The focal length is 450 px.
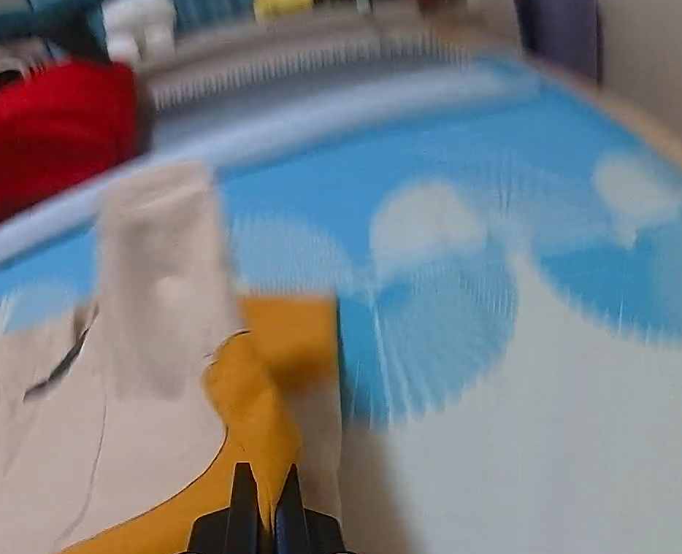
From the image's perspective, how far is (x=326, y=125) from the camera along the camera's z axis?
700 mm

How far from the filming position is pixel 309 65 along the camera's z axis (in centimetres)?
114.7

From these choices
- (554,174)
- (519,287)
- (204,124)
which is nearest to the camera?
(519,287)

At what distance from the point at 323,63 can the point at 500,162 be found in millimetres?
765

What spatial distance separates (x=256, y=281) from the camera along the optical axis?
431mm

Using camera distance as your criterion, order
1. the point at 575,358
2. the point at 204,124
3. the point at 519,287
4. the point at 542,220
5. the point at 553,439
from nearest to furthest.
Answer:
the point at 553,439, the point at 575,358, the point at 519,287, the point at 542,220, the point at 204,124

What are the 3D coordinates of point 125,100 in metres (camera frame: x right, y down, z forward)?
(-0.433, -0.397, 0.834)

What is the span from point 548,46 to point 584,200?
28.36 inches

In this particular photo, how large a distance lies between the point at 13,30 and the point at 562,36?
4.106 feet

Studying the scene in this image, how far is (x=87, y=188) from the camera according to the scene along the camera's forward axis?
0.706m

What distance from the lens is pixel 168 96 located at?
1140mm

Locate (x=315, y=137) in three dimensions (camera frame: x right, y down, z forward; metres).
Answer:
(-0.033, -0.217, 0.678)

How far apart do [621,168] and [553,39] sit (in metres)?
0.617

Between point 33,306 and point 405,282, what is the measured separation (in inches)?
18.21

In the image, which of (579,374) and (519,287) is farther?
(519,287)

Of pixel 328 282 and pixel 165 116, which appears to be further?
pixel 165 116

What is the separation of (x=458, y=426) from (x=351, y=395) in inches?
3.12

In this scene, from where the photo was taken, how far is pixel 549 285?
373 mm

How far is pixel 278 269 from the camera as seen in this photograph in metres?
0.440

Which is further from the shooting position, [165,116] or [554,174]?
[165,116]

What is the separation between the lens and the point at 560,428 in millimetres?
268

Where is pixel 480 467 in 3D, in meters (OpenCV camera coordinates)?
(0.091, 0.114, 0.256)

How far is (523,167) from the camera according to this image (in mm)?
544
